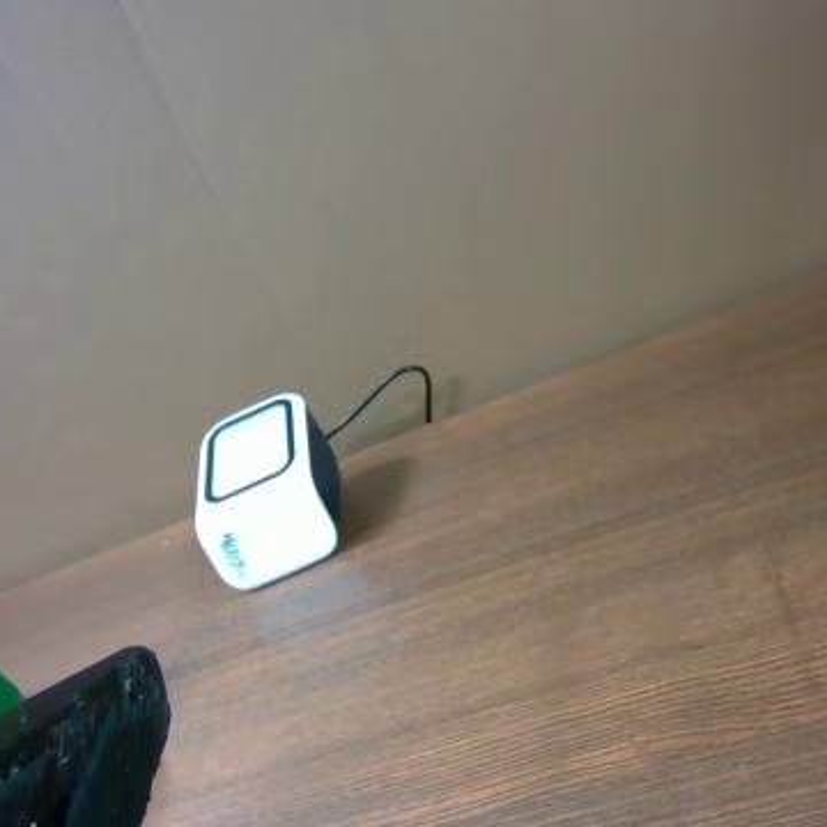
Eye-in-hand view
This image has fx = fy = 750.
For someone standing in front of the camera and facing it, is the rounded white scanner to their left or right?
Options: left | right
right
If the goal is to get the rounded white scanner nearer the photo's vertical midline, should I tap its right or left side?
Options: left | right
left
